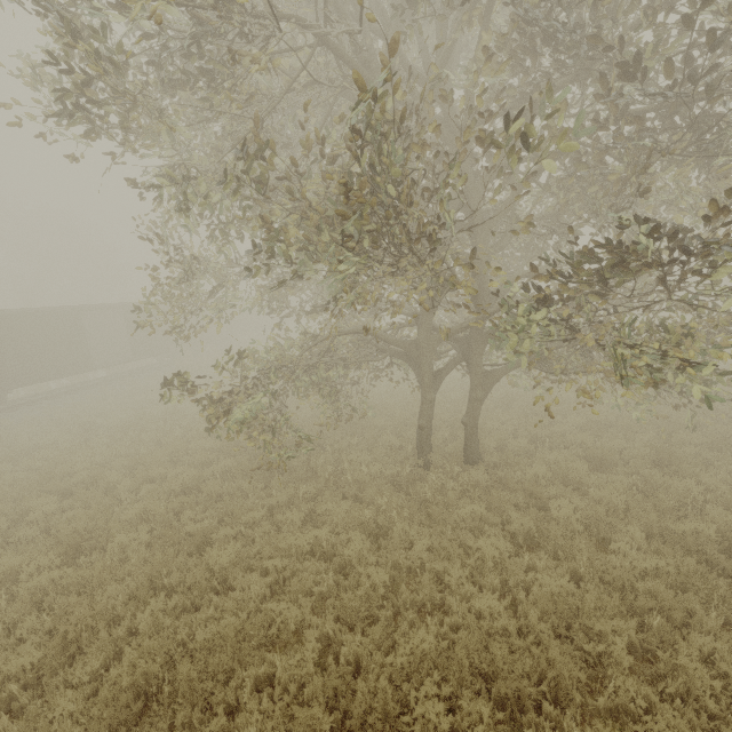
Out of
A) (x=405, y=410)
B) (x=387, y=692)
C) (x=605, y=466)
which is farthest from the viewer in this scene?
(x=405, y=410)

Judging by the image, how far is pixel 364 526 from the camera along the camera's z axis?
7613 millimetres

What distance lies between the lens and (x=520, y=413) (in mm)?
13328

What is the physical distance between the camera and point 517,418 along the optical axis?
1277 centimetres

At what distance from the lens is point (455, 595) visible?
592cm

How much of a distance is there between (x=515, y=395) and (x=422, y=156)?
12.5 m

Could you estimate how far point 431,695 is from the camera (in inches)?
172

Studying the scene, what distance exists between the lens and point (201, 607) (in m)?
6.00

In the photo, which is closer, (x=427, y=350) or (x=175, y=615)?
(x=175, y=615)

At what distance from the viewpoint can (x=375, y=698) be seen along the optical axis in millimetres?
4250

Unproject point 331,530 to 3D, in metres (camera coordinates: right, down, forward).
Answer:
(-0.75, 3.53, 7.87)

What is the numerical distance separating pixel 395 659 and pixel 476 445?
5928 millimetres

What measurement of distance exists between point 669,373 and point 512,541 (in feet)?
15.4

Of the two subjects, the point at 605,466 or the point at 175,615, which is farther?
the point at 605,466

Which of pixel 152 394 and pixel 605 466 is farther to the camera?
pixel 152 394

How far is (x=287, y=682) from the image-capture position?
4.87 meters

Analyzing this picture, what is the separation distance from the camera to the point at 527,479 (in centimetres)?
898

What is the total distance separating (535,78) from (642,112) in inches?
75.5

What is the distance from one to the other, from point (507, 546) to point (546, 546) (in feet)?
3.08

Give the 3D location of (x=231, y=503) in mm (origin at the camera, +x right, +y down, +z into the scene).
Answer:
(-3244, 3327, 8836)

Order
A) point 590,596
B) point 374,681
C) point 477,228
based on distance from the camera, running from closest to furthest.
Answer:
point 374,681 < point 590,596 < point 477,228

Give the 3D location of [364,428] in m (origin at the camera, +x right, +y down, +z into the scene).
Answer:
(-0.06, 2.23, 13.08)

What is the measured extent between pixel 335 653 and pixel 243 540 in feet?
10.9
